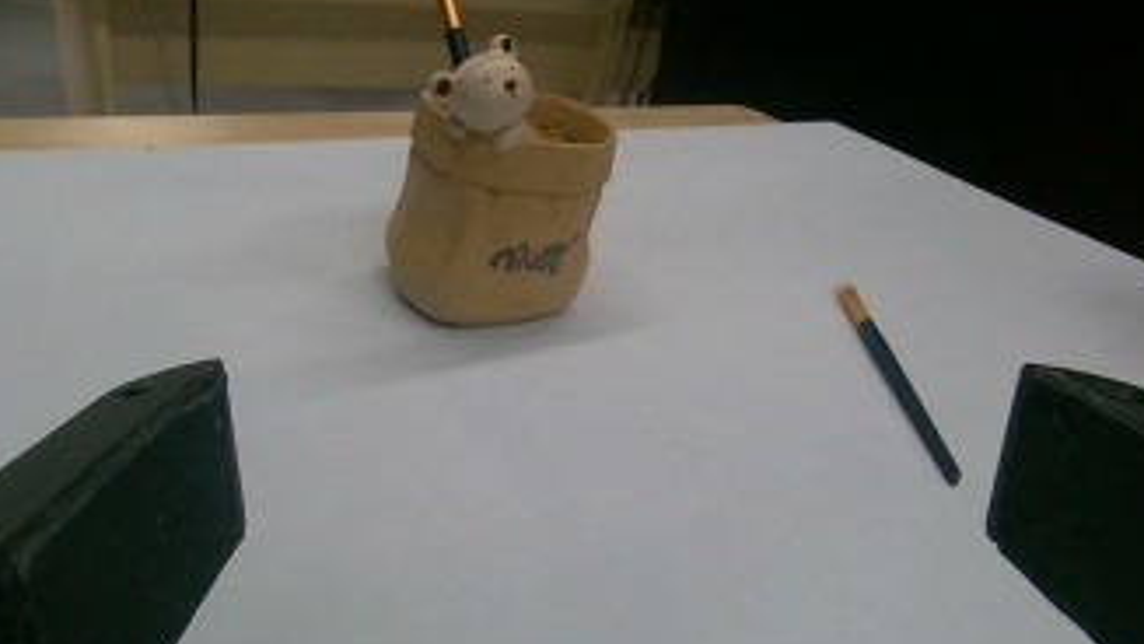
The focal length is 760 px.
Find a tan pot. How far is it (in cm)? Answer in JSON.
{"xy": [491, 218], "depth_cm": 27.4}
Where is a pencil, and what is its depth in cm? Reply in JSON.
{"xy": [872, 337], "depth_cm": 35.4}
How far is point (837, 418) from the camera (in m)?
0.303
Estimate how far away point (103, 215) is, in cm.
31.9
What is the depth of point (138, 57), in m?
1.398
